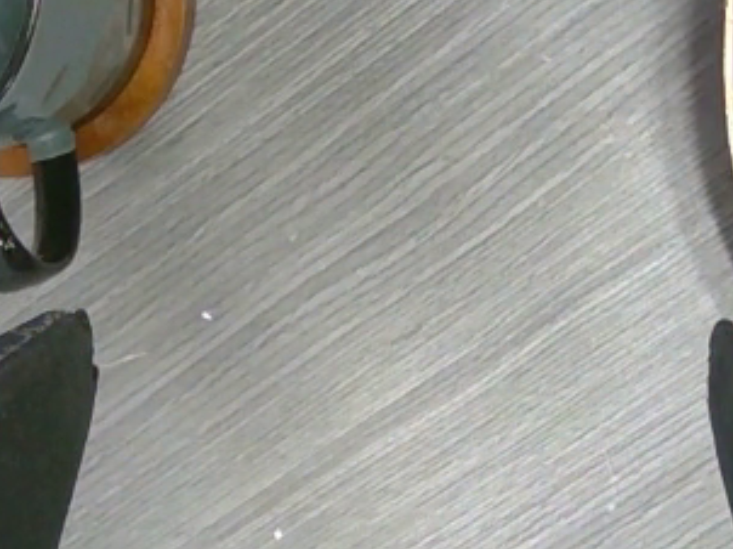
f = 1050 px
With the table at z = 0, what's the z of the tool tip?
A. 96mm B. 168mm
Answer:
B. 168mm
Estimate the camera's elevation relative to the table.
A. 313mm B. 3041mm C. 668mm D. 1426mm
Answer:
A. 313mm
